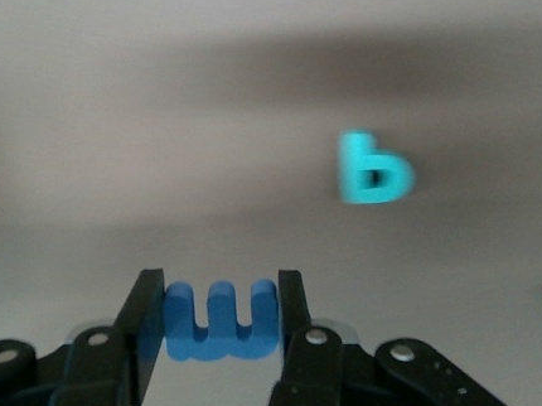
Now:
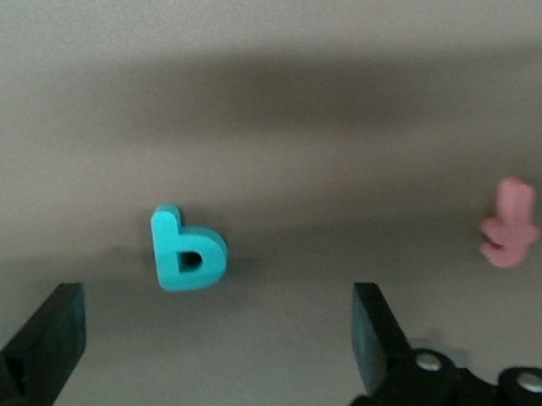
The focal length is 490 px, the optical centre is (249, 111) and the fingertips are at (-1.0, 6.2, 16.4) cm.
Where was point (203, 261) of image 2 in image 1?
[393, 177]
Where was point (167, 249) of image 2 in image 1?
[359, 166]
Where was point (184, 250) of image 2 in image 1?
[374, 168]
